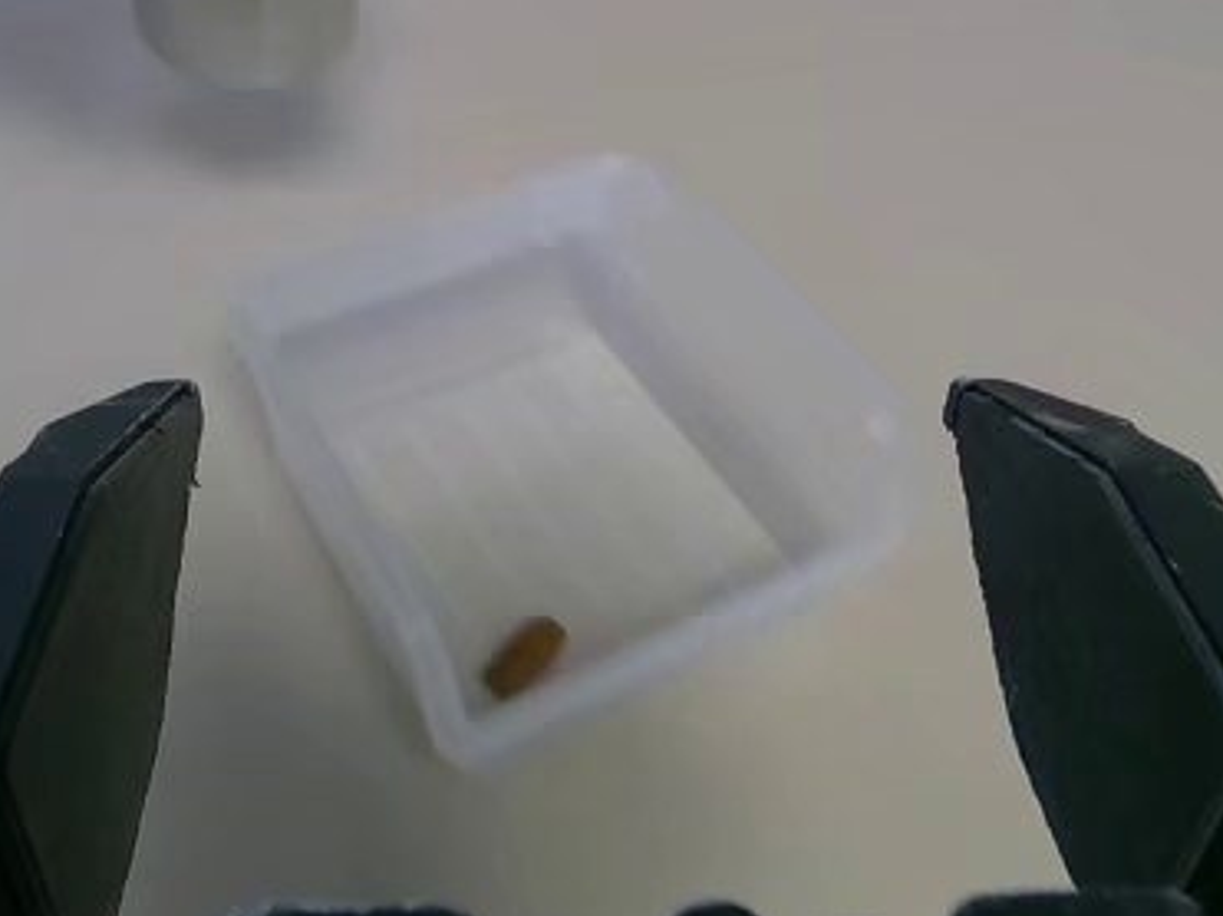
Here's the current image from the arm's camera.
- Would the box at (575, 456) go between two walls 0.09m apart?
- No
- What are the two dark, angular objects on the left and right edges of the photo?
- Gripper fingers
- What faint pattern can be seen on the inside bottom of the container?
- Parallel lines or ridges
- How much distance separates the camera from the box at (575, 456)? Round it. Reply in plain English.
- Approximately 0.28m.
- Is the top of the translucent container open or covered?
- The top of the container is open.
